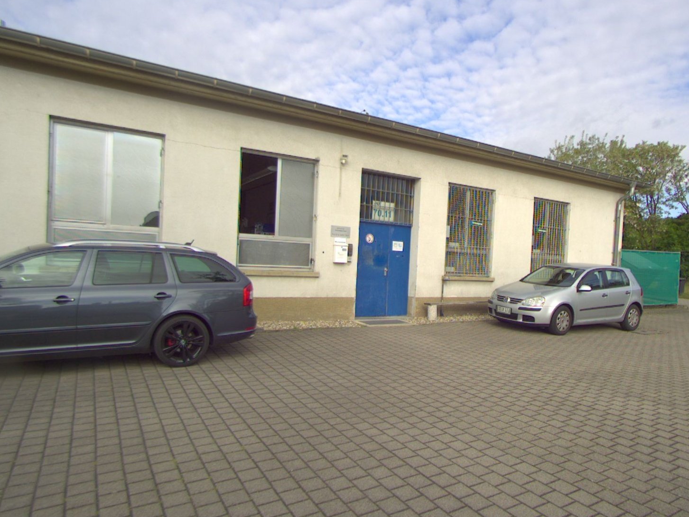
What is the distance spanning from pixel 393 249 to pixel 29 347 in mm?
7461

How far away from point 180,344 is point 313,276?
412 centimetres

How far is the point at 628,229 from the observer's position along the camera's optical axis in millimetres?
38980

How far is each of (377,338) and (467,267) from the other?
21.5ft

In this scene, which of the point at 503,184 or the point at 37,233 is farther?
the point at 503,184

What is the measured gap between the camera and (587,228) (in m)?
14.1

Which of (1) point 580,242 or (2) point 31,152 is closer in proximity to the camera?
(2) point 31,152

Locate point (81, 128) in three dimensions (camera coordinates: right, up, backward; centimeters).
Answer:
(-421, 200, -804)

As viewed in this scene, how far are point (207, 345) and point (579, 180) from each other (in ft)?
39.4

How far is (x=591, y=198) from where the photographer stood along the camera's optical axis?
1416 cm

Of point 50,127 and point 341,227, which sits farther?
point 341,227

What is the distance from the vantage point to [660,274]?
15.6 m

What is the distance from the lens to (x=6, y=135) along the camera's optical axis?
749cm

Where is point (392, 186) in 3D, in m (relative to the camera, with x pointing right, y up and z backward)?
(1.14, 1.62, -10.99)

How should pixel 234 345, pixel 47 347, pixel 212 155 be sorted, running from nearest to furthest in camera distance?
pixel 47 347 < pixel 234 345 < pixel 212 155

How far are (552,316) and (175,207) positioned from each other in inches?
297

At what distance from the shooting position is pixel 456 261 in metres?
11.7

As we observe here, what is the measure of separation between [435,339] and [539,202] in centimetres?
720

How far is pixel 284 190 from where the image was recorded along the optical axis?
968 centimetres

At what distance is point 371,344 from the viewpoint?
7.45m

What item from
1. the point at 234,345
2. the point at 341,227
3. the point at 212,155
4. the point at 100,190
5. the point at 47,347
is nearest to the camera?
the point at 47,347

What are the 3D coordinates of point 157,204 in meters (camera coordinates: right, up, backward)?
(-3.23, 0.90, -8.55)

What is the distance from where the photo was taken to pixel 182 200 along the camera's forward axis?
8640 millimetres
